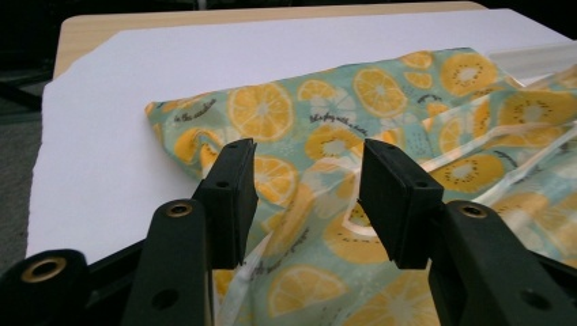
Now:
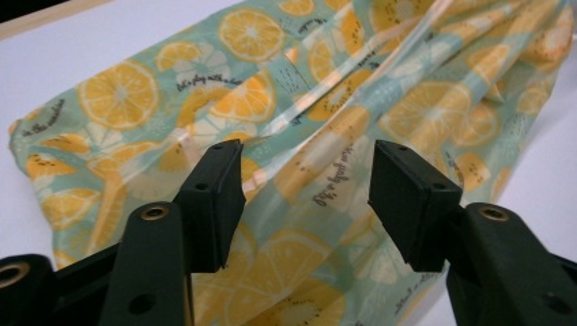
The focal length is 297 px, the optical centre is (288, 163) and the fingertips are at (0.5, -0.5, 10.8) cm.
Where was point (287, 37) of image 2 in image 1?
[409, 103]
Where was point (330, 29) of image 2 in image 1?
[465, 111]
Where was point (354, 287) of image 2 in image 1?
out of view
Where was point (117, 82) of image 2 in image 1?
[262, 98]
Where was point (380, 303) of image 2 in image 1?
out of view
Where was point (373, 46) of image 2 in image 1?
[492, 136]
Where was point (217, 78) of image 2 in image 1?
[343, 120]
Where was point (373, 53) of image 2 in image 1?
[492, 142]
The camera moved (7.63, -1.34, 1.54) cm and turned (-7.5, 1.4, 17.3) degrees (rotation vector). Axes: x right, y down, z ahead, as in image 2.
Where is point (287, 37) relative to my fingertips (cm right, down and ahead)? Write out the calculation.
Match in image 1: (409, 103)
Lens distortion: small
Corrected for the turn = (409, 103) rotated by (7.5, -1.4, -17.3) degrees = (376, 29)
Shift in x = 376 - 287 = 89 px
Pixels from centre = 376 - 288 = 88 px
Depth = (focal length * move right - pixels from centre * move ahead) / shift = (297 * 7.63 - 88 * 1.54) / 89 = (2266.11 - 135.52) / 89 = 2130.59 / 89 = 23.9 cm
Right of the camera = (x - centre x) * depth / focal length = (287 - 288) * 23.9 / 297 = -0.1 cm
Down from the camera = (y - centre y) * depth / focal length = (37 - 163) * 23.9 / 297 = -10.1 cm
Offset = (right, down, depth) - fingertips = (-0.1, -10.1, 23.9) - (0.5, -0.5, 10.8) = (-0.6, -9.6, 13.1) cm
Would the fingertips close on that exact spot? no
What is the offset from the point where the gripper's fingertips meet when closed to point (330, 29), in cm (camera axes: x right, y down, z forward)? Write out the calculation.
Match in image 1: (465, 111)
Lens distortion: small
Corrected for the turn = (465, 111) rotated by (7.5, -1.4, -17.3) degrees = (433, 20)
Shift in x = 433 - 330 = 103 px
Pixels from centre = 433 - 288 = 145 px
Depth = (focal length * move right - pixels from centre * move ahead) / shift = (297 * 7.63 - 145 * 1.54) / 103 = (2266.11 - 223.3) / 103 = 2042.81 / 103 = 19.8 cm
Right of the camera = (x - centre x) * depth / focal length = (330 - 288) * 19.8 / 297 = 2.8 cm
Down from the camera = (y - centre y) * depth / focal length = (29 - 163) * 19.8 / 297 = -8.9 cm
Offset = (right, down, depth) - fingertips = (2.8, -8.9, 19.8) - (0.5, -0.5, 10.8) = (2.3, -8.4, 9.0) cm
Would the fingertips close on that exact spot? no
